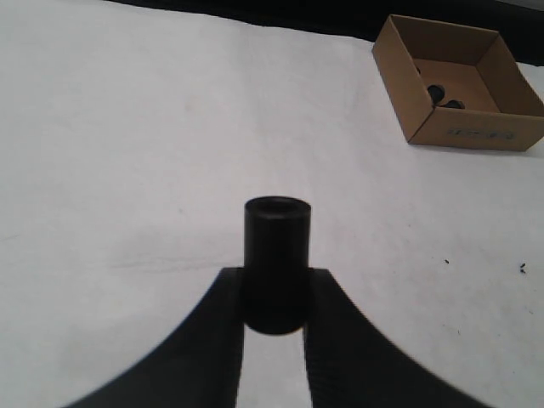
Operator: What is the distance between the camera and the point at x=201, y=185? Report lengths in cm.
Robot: 33.2 cm
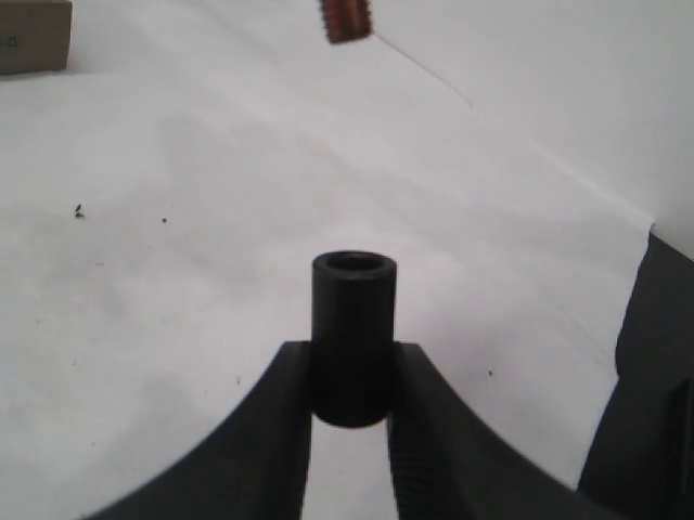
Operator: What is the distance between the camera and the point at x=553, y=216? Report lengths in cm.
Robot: 52.6 cm
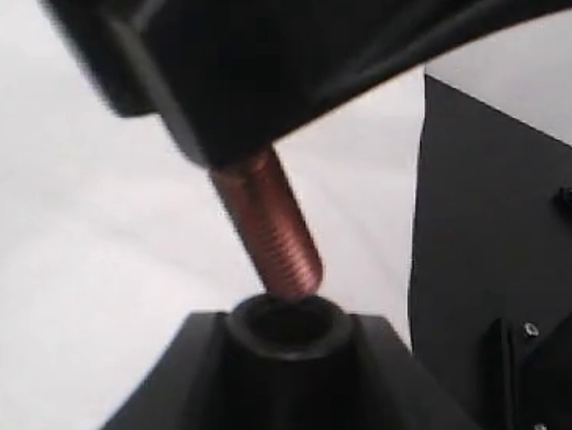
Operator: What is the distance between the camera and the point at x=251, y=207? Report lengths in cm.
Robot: 9.6 cm
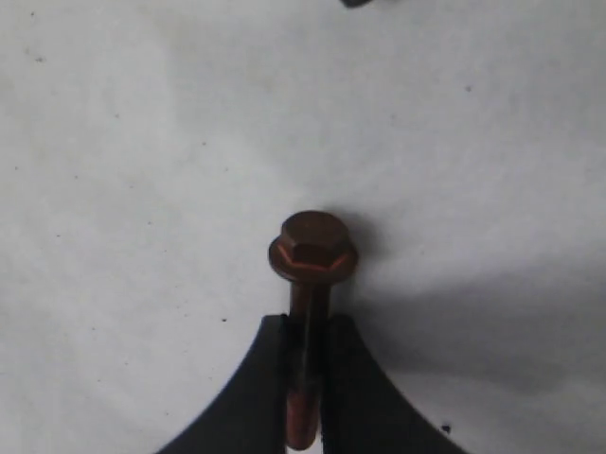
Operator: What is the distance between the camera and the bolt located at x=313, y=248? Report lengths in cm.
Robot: 9.3 cm
